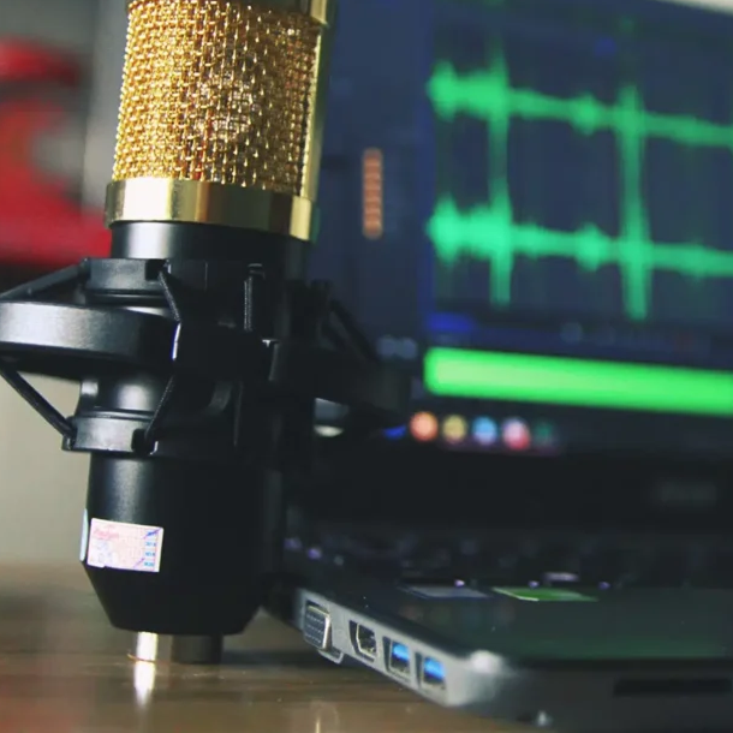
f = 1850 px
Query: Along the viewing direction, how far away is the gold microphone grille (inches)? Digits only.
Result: 16.8
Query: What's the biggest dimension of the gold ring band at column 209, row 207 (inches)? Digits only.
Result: 1.9
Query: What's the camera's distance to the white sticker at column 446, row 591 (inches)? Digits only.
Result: 17.0
